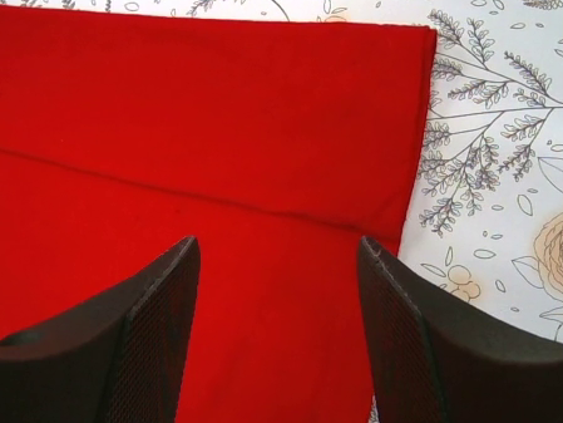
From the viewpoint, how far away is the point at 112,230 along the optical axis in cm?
27.3

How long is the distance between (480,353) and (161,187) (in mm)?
221

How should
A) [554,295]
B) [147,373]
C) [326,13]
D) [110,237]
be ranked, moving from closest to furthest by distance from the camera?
[147,373] < [554,295] < [326,13] < [110,237]

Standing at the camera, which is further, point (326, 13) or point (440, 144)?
point (326, 13)

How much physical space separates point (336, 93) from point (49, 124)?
0.574 feet

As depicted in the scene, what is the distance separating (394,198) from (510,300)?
6.5cm

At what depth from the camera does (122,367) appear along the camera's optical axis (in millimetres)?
80

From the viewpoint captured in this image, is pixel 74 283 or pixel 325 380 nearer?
pixel 325 380

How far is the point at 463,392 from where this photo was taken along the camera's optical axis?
2.45 inches

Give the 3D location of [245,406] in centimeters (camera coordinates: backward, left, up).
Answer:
(-24.3, 1.8, -9.4)

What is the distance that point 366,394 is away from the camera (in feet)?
0.740

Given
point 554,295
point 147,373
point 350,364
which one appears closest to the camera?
point 147,373

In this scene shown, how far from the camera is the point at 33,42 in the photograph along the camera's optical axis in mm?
303

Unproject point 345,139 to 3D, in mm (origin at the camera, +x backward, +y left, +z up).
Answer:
(-234, -30, 34)

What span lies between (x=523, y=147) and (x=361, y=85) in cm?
7.7

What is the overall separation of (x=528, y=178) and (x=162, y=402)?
0.180m

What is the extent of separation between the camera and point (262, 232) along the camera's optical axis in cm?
24.6

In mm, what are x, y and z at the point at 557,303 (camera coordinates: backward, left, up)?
(-207, -115, -38)

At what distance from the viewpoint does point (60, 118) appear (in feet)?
0.950

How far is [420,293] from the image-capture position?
0.100 m

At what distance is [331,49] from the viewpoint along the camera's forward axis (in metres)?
0.238

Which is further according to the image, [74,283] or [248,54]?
[74,283]

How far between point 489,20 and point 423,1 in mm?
33
